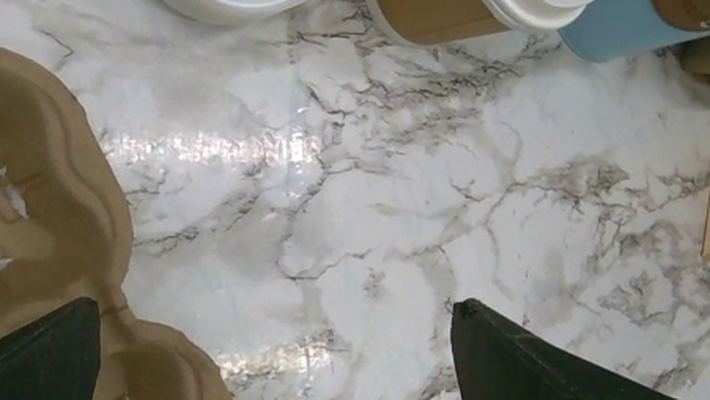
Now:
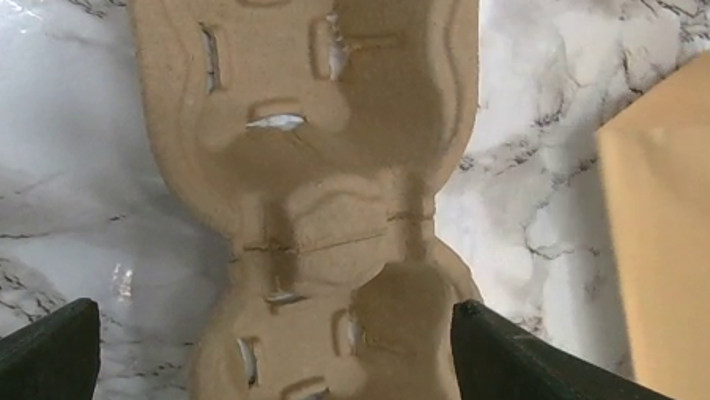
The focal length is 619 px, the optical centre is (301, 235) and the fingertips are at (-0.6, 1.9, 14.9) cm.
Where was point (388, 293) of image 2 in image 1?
[143, 371]
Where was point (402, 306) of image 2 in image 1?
[155, 378]
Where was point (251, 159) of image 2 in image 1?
out of view
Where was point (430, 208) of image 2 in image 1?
[121, 300]
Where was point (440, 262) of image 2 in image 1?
[149, 338]
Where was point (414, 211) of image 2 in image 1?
[111, 306]
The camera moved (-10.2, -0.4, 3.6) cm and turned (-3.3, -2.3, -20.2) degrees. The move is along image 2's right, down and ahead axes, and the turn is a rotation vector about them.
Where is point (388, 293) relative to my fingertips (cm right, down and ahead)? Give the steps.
Same point in image 1: (143, 371)
Lens distortion: small
With the camera's turn undone = (143, 371) rotated by (3.3, 2.3, 20.2) degrees = (140, 276)
Shift in x = 140 − 388 = -248 px
Pixels from centre = 140 − 301 = -161 px
Depth = (focal length × move right − pixels from centre × move ahead) ÷ shift = (619 × (-10.2) − (-161) × 3.6) ÷ (-248) = (-6313.8 − (-579.6)) ÷ (-248) = -5734.2 ÷ (-248) = 23.1 cm
Right of the camera = (x − centre x) × depth ÷ focal length = (388 − 301) × 23.1 ÷ 619 = 3.2 cm
Down from the camera = (y − centre y) × depth ÷ focal length = (293 − 235) × 23.1 ÷ 619 = 2.2 cm
From the fingertips = (right, down, depth) − fingertips = (3.2, 2.2, 23.1) − (-0.6, 1.9, 14.9) = (3.8, 0.3, 8.2) cm
Between the fingers? no
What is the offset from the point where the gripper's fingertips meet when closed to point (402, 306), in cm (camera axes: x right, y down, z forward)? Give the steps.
Same point in image 1: (155, 378)
Lens distortion: small
With the camera's turn undone = (155, 378) rotated by (3.3, 2.3, 20.2) degrees = (148, 287)
Shift in x = 148 − 402 = -254 px
Pixels from centre = 148 − 301 = -153 px
Depth = (focal length × move right − pixels from centre × move ahead) ÷ shift = (619 × (-10.2) − (-153) × 3.6) ÷ (-254) = (-6313.8 − (-550.8)) ÷ (-254) = -5763 ÷ (-254) = 22.7 cm
Right of the camera = (x − centre x) × depth ÷ focal length = (402 − 301) × 22.7 ÷ 619 = 3.7 cm
Down from the camera = (y − centre y) × depth ÷ focal length = (306 − 235) × 22.7 ÷ 619 = 2.6 cm
From the fingertips = (right, down, depth) − fingertips = (3.7, 2.6, 22.7) − (-0.6, 1.9, 14.9) = (4.3, 0.7, 7.8) cm
Between the fingers? no
